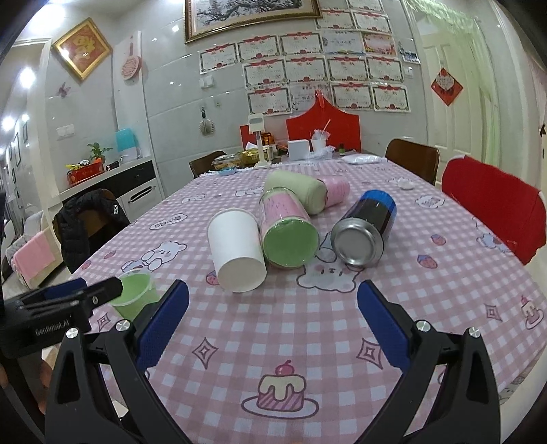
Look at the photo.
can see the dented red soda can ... 0
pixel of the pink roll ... x=337, y=191
